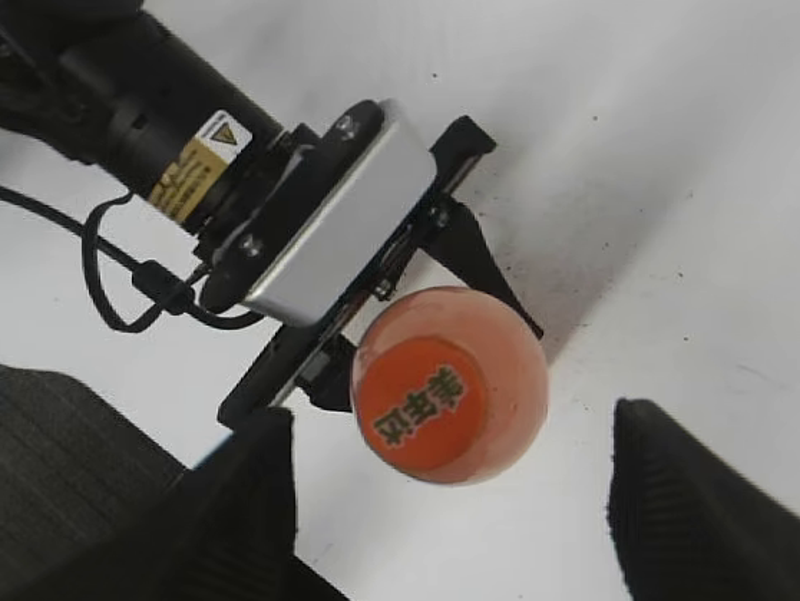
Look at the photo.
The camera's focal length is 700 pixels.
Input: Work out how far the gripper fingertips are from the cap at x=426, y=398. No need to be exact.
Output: The cap at x=426, y=398 sits 3 cm from the gripper's fingertips.
